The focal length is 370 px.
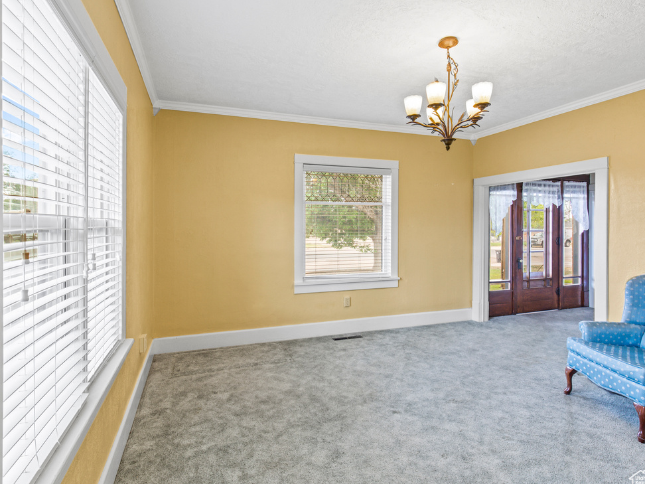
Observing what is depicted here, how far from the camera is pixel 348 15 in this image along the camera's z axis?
7.78ft

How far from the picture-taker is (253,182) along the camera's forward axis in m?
4.26

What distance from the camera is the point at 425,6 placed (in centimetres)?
226

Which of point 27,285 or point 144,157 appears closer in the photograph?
point 27,285

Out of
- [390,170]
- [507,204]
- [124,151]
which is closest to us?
[124,151]

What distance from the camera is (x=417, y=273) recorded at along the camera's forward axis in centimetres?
506

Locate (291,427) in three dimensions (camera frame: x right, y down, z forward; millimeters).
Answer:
(-204, 1217, 2453)

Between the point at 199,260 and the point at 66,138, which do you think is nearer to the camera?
the point at 66,138

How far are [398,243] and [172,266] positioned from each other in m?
2.78

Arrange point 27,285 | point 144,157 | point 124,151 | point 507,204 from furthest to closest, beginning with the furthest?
point 507,204 → point 144,157 → point 124,151 → point 27,285

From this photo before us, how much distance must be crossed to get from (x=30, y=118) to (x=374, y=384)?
9.49 ft

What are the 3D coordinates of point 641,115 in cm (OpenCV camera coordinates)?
(288, -114, 342)

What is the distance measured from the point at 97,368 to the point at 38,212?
859mm

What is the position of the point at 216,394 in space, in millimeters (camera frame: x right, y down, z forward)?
(-835, 1203, 2935)

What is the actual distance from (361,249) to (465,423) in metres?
2.57

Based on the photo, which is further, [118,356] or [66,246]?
[118,356]

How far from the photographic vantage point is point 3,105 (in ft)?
2.86

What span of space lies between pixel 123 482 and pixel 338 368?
6.44 ft

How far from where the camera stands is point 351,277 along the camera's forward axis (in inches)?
186

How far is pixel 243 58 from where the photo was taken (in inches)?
116

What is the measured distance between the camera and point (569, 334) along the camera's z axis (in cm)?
473

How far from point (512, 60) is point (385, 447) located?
298 centimetres

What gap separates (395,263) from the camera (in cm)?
492
